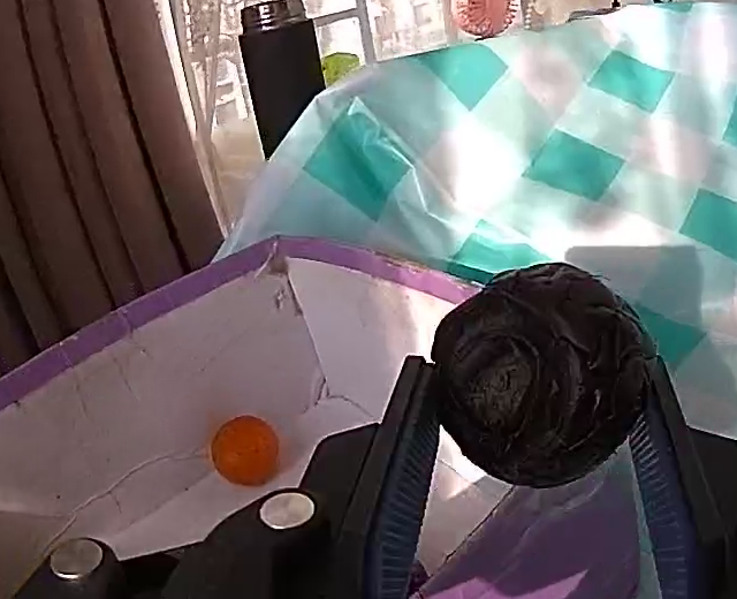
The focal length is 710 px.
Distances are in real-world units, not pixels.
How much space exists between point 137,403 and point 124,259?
53.7cm

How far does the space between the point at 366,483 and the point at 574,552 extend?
0.527 feet

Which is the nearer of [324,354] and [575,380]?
[575,380]

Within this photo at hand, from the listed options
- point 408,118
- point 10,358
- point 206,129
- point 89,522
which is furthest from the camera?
point 206,129

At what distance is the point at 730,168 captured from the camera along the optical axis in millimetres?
454

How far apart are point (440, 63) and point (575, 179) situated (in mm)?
120

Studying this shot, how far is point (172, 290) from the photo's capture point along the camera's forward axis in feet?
1.268

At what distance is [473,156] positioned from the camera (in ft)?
1.481

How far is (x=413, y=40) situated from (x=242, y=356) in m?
1.120

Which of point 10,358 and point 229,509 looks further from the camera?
point 10,358

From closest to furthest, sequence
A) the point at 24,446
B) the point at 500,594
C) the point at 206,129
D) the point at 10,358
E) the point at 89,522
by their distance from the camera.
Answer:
the point at 500,594 → the point at 24,446 → the point at 89,522 → the point at 10,358 → the point at 206,129

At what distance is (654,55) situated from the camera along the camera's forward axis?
0.519 metres

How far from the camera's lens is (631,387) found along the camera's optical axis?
10.2 cm

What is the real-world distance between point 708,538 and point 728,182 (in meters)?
0.444

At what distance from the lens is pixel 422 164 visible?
17.30 inches

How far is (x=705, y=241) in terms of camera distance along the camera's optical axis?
411mm

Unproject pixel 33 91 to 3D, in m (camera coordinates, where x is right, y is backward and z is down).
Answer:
(-0.417, -0.769, -0.229)

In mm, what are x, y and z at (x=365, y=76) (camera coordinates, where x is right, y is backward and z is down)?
(-5, -429, -138)

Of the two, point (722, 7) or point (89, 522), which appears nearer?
point (89, 522)

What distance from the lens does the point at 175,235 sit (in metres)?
0.921

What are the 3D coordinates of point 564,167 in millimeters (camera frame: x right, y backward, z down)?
(134, -468, -90)

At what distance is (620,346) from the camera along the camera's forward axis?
0.339 feet
